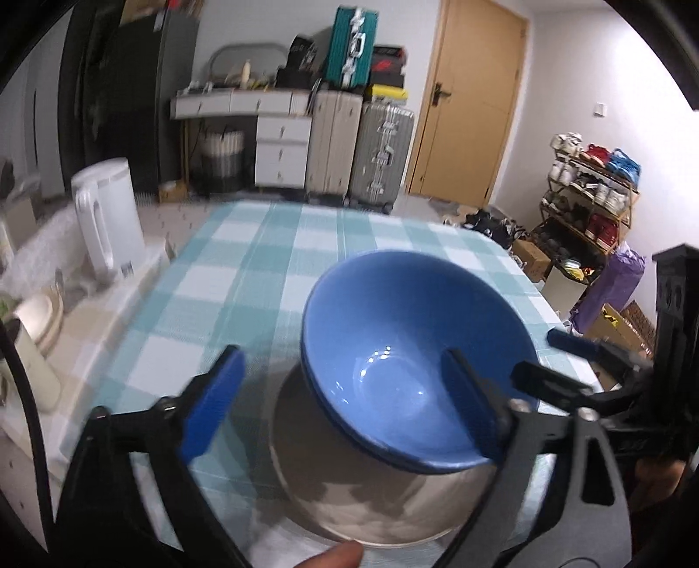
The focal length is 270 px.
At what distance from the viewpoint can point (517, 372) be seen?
0.128 metres

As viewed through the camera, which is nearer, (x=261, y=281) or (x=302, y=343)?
(x=302, y=343)

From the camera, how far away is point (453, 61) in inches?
62.33

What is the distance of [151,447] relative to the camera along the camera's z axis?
0.048 meters

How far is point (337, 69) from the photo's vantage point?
1321mm

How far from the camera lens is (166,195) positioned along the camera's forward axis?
1.470 metres

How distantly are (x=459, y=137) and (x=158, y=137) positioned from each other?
2.428 m

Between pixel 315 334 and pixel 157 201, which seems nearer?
pixel 315 334

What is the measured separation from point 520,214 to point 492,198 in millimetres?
462

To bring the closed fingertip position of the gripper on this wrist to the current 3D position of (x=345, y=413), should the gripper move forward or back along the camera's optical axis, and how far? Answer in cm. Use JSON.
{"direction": "back", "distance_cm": 2.5}

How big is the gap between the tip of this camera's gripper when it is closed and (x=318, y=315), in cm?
3.5

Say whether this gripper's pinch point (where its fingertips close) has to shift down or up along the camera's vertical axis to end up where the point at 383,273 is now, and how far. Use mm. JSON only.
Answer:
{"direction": "up", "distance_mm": 34}

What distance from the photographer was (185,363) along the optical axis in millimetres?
233

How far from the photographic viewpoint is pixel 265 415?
209 mm

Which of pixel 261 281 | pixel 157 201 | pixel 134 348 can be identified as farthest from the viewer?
pixel 157 201

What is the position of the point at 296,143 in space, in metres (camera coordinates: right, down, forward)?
(-0.289, -0.828, 1.560)

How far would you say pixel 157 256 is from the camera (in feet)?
1.643

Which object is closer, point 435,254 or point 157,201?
point 435,254

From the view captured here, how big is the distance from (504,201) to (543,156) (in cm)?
67.1

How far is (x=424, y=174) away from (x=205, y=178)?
72.02 inches

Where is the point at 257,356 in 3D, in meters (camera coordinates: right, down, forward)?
(-0.089, 0.088, 0.263)

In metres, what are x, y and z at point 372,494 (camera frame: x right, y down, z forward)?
(0.024, 0.174, 0.155)

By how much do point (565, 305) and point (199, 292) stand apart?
1.516 m

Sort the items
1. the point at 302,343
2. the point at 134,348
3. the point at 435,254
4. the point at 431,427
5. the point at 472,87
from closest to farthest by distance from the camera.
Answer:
the point at 302,343
the point at 431,427
the point at 134,348
the point at 435,254
the point at 472,87

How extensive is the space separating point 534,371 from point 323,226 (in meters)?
0.466

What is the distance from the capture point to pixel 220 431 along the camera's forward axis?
0.186 m

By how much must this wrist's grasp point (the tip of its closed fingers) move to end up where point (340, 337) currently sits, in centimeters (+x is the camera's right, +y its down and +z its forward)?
(0.0, 1.2, 6.1)
